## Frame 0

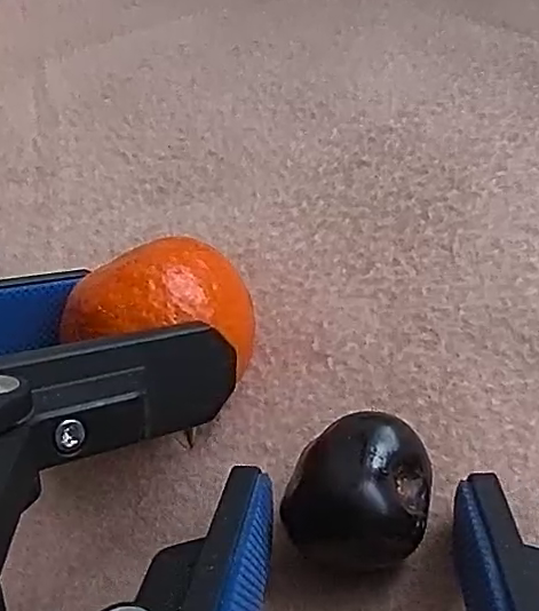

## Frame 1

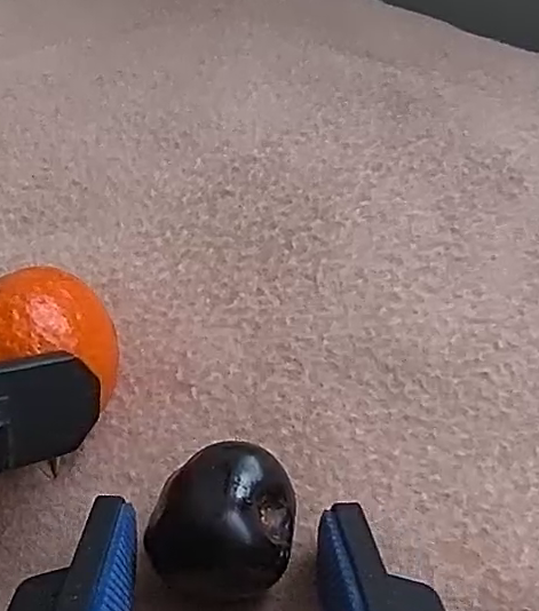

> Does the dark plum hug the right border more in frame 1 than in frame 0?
no
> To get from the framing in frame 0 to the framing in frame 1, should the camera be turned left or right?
right
